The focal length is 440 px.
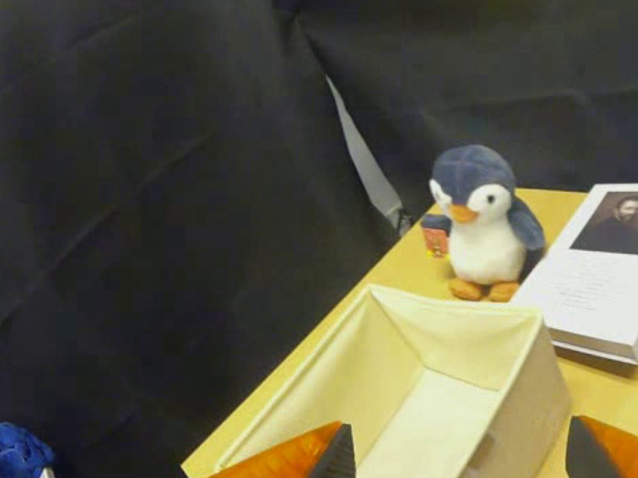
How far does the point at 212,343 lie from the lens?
1033 mm

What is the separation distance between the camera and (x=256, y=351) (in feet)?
3.604

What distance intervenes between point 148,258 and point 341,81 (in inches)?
26.29

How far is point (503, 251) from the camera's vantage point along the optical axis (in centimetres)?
51.4

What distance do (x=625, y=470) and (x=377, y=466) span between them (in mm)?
420

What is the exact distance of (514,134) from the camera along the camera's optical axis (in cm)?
77.2

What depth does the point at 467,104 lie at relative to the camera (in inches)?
32.26

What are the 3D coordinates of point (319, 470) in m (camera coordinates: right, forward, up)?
(-0.005, 0.109, -0.073)

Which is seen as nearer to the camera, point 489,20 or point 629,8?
point 629,8

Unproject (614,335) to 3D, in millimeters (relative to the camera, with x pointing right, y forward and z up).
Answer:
(256, 320, -100)

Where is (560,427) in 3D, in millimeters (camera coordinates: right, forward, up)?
(224, 352, -217)

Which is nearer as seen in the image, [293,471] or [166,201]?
[293,471]

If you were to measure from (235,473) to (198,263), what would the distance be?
3.052 feet

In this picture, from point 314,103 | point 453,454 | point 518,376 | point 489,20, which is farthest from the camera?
point 314,103

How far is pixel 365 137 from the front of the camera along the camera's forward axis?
1.154 meters

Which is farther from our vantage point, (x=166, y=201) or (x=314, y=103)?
(x=314, y=103)

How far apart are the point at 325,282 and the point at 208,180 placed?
441mm

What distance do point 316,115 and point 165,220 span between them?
48.7 cm

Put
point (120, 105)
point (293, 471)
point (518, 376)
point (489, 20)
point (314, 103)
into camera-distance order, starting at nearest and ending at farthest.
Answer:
point (293, 471)
point (518, 376)
point (489, 20)
point (120, 105)
point (314, 103)

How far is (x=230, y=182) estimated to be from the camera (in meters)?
1.026

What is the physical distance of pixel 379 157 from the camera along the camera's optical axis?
1.174m

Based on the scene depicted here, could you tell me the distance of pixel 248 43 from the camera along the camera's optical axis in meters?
0.989

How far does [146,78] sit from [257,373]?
84.4 centimetres
